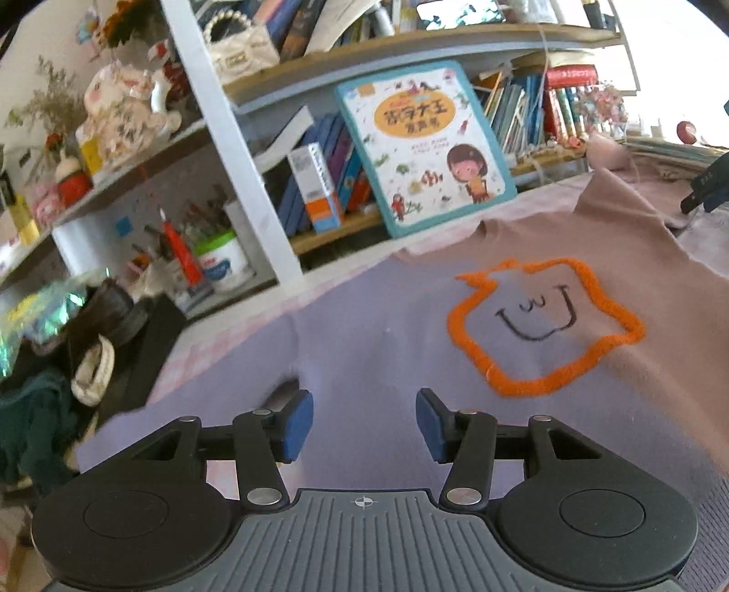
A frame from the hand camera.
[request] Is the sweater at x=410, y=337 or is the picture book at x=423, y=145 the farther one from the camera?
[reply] the picture book
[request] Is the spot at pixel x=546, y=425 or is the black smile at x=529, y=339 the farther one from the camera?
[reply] the black smile at x=529, y=339
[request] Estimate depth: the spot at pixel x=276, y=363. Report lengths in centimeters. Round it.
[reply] roughly 30 cm
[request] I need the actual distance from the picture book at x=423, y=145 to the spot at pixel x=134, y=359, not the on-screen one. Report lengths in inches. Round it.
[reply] roughly 21 in
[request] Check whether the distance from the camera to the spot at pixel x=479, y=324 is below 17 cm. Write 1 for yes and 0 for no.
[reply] 0
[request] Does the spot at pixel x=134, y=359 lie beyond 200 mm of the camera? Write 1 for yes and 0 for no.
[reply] 1
